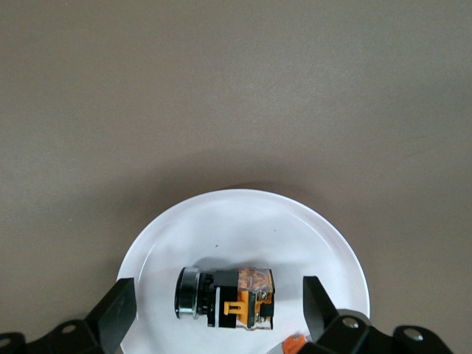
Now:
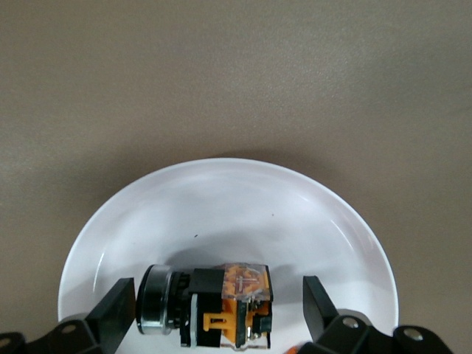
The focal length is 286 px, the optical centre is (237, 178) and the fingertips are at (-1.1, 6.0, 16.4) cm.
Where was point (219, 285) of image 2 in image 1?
[235, 282]
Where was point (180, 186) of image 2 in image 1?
[204, 209]
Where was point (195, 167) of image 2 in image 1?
[217, 195]
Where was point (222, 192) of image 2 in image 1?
[236, 213]
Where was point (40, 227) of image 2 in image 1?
[98, 238]
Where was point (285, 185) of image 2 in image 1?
[283, 208]
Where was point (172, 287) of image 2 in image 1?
[200, 283]
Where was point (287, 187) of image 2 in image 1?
[285, 210]
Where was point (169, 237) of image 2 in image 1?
[197, 246]
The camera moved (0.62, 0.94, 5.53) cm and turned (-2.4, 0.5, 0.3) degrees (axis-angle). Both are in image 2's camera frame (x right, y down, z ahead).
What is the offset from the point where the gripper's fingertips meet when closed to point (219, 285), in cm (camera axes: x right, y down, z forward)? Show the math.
In image 1: (235, 282)
Lens distortion: small
Corrected for the turn = (235, 282) rotated by (2.4, -0.5, -0.3) degrees = (233, 269)
Parallax in y = 269 - 285 = -16 px
Pixels from centre = 269 - 178 = 91 px
Depth = (focal length * move down - pixels from centre * move ahead) / parallax = (286 * 0.94 - 91 * 5.53) / (-16) = (268.84 - 503.23) / (-16) = -234.39 / (-16) = 14.6 cm
Right of the camera = (x - centre x) * depth / focal length = (219 - 237) * 14.6 / 286 = -0.9 cm
Down from the camera = (y - centre y) * depth / focal length = (285 - 178) * 14.6 / 286 = 5.5 cm
From the fingertips = (right, down, depth) - fingertips = (-0.9, 5.5, 14.6) - (-1.1, 6.0, 16.4) = (0.2, -0.5, -1.8) cm
Would closing now pinch that exact spot? yes
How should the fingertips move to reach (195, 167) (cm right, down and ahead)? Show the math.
In image 1: (217, 195)
Lens distortion: small
Corrected for the turn = (217, 195) rotated by (2.4, -0.5, -0.3) degrees = (215, 183)
Parallax in x = 215 - 195 = 20 px
Pixels from centre = 215 - 237 = -22 px
Depth = (focal length * move right - pixels from centre * move ahead) / parallax = (286 * 0.62 - (-22) * 5.53) / 20 = (177.32 - (-121.66)) / 20 = 298.98 / 20 = 14.9 cm
Right of the camera = (x - centre x) * depth / focal length = (195 - 237) * 14.9 / 286 = -2.2 cm
Down from the camera = (y - centre y) * depth / focal length = (167 - 178) * 14.9 / 286 = -0.6 cm
From the fingertips = (right, down, depth) - fingertips = (-2.2, -0.6, 14.9) - (-1.1, 6.0, 16.4) = (-1.1, -6.6, -1.5) cm
Would closing now pinch that exact spot? no
